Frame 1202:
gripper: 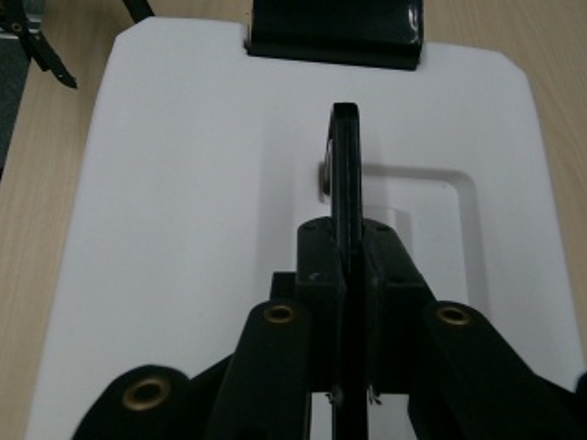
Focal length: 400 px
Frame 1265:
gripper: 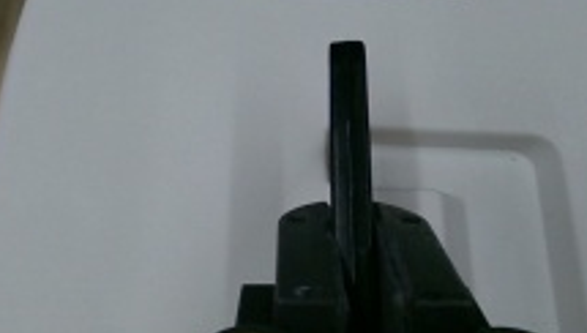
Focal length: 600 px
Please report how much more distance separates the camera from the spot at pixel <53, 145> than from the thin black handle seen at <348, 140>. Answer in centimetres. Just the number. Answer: 2.6
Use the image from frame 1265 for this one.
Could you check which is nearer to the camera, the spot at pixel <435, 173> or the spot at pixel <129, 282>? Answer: spot at pixel <129, 282>
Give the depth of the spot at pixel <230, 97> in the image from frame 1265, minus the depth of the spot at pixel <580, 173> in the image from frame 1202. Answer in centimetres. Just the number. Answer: -23.1
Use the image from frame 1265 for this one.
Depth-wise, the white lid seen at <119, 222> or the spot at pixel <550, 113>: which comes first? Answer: white lid seen at <119, 222>
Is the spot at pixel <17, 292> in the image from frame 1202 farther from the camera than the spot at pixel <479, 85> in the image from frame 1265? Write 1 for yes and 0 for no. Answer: 1
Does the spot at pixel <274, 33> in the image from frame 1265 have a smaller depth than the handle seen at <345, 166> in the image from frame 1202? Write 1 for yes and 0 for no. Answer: 0
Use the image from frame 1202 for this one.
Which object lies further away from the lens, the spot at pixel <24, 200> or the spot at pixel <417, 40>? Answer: spot at pixel <24, 200>
